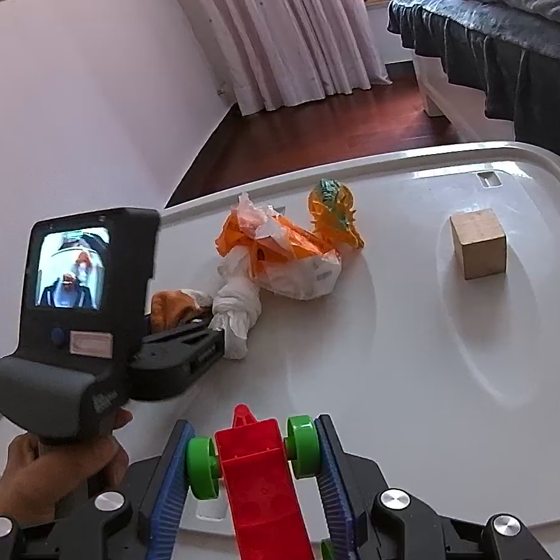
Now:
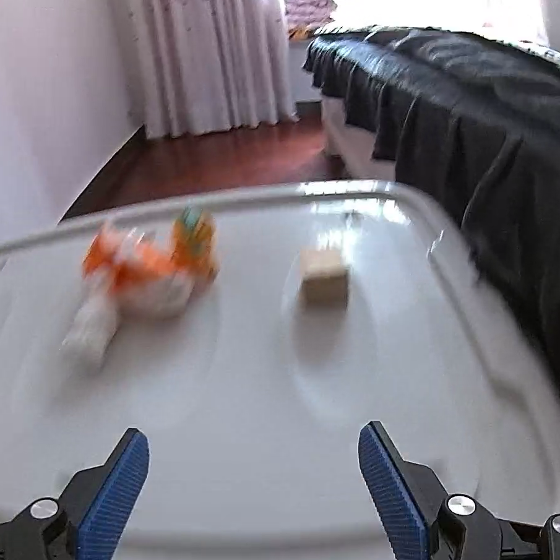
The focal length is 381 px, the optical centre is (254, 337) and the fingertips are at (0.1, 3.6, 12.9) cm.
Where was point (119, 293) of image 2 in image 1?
[259, 274]
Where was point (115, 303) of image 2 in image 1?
[256, 285]
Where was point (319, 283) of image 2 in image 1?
[477, 248]
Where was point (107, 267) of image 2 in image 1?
[246, 246]
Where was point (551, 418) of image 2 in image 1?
out of view
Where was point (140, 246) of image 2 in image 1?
[280, 221]
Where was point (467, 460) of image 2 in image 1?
out of view
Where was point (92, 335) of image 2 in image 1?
[236, 322]
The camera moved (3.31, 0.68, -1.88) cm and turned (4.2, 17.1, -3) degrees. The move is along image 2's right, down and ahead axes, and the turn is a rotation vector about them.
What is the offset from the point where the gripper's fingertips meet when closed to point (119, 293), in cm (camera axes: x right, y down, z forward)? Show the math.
Same point in image 1: (259, 274)
Lens distortion: too large to triangulate
Estimated depth ≈ 29.4 cm
Right of the camera ≈ -11.0 cm
Down from the camera ≈ -3.6 cm
From the fingertips = (right, down, depth) - fingertips = (-11.0, -3.6, 29.4) - (0.1, 3.6, 12.9) = (-11.1, -7.2, 16.5) cm
Is that point where the fingertips would close? no
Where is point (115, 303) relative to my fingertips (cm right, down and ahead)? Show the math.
Same point in image 1: (256, 285)
Lens distortion: too large to triangulate
Estimated depth ≈ 29.2 cm
Right of the camera ≈ -11.2 cm
Down from the camera ≈ -2.7 cm
From the fingertips = (right, down, depth) - fingertips = (-11.2, -2.7, 29.2) - (0.1, 3.6, 12.9) = (-11.3, -6.3, 16.3) cm
Is that point where the fingertips would close? no
